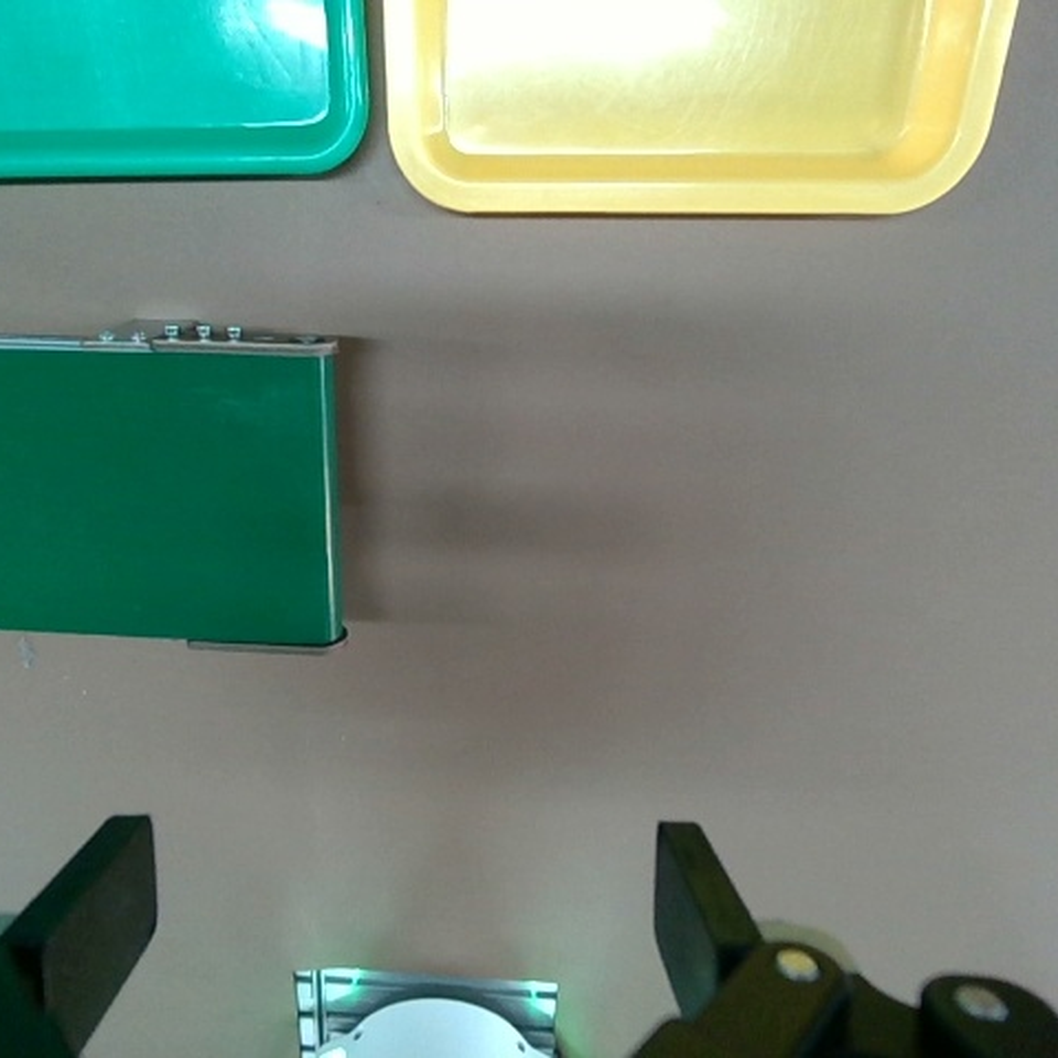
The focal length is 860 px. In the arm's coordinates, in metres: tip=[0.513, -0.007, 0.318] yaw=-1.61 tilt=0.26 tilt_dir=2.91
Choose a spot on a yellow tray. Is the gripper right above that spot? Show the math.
Yellow tray: at (525, 104)
Going straight down, the gripper lands at: (474, 425)
Error right in the image ≈ 0.025 m
Error up in the image ≈ 0.157 m
Image right, in the arm's axes = (cos(yaw), sin(yaw)) = (cos(-1.61), sin(-1.61)) = (-0.039, -0.999)
Image up, in the arm's axes = (-sin(yaw), cos(yaw)) = (0.999, -0.039)
Move = error right · image right + error up · image up = 0.025 · (-0.039, -0.999) + 0.157 · (0.999, -0.039) = (0.156, -0.031) m
Goal = tip + move = (0.513, -0.007) + (0.156, -0.031) = (0.669, -0.038) m
Length of the move = √(0.156² + (-0.031)²) = 0.159 m
Lined up (within 0.02 m)? 0.159 ≥ 0.02, so no
